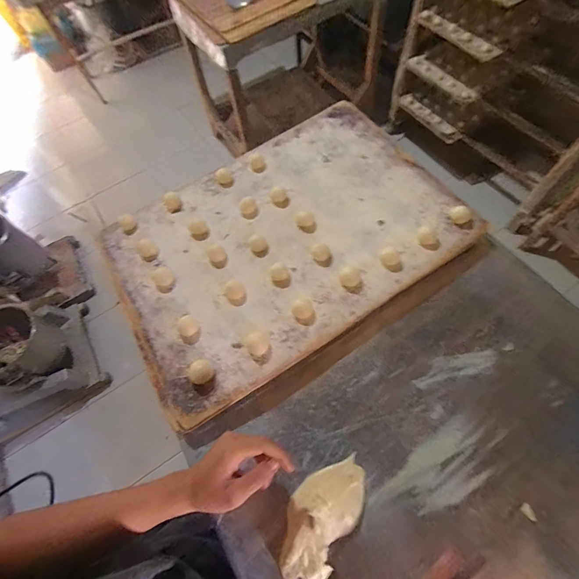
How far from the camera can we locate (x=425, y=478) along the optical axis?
432 millimetres

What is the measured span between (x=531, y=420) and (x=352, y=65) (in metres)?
2.409

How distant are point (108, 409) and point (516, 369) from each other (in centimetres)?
159.6

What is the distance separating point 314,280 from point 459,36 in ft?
4.639

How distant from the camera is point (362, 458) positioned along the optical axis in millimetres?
452

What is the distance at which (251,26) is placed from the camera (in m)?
1.266

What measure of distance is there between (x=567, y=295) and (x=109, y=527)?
6.109 ft

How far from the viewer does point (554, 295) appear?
505 millimetres

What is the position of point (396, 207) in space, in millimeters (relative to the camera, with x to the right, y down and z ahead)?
(196, -150, 578)

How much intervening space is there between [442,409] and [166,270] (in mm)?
506

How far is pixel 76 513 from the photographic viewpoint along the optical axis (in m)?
0.354

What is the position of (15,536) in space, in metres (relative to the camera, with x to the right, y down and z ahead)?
(-0.286, 0.258, 0.330)

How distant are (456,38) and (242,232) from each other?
4.546ft

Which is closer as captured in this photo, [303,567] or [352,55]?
[303,567]

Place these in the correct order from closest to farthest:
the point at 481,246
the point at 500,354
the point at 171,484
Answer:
the point at 171,484, the point at 500,354, the point at 481,246

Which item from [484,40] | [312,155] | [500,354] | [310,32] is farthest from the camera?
[310,32]

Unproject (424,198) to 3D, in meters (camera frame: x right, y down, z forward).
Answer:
(0.249, -0.168, 0.581)

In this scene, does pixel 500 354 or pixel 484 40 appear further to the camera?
pixel 484 40

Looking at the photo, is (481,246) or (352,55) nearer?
(481,246)

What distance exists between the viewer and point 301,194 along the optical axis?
0.616m

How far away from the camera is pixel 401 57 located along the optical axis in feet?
5.208

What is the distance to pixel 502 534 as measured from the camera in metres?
0.398

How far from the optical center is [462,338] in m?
0.509
